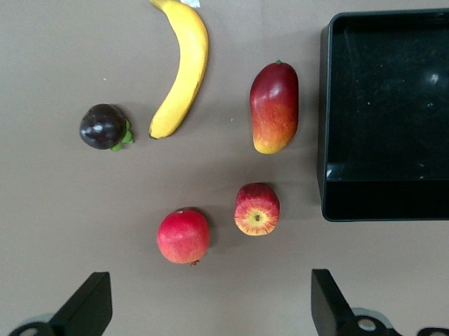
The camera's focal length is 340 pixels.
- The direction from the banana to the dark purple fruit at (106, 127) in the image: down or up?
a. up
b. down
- b
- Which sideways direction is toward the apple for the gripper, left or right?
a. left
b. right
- b
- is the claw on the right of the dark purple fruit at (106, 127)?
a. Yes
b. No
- a
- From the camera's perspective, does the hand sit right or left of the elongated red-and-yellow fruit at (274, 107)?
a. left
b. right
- a
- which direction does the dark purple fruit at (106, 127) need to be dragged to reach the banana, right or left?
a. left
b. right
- b
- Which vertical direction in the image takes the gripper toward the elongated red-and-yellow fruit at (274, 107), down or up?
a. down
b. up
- b
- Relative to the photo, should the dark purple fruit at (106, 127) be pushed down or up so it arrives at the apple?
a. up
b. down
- b
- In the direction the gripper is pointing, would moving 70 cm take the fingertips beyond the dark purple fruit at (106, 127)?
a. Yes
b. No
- a
